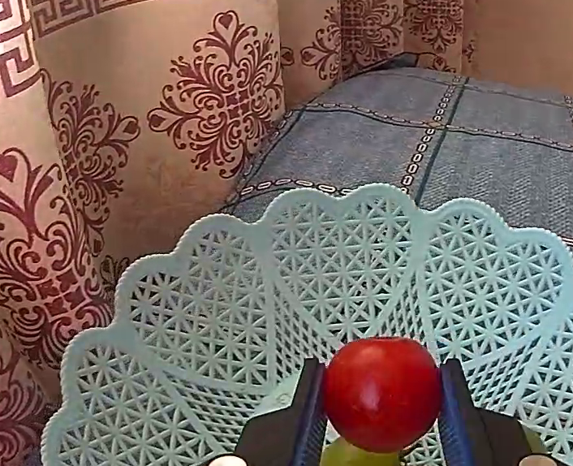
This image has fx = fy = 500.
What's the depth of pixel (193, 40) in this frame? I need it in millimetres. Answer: ~348 mm
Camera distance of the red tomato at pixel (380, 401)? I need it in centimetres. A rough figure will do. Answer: ~10 cm
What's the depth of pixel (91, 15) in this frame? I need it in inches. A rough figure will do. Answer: ~12 in
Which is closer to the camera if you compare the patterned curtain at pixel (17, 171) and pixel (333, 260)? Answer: the patterned curtain at pixel (17, 171)
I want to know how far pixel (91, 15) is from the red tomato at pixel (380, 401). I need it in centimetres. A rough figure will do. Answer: ~32 cm
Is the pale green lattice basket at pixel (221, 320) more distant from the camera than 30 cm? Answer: no
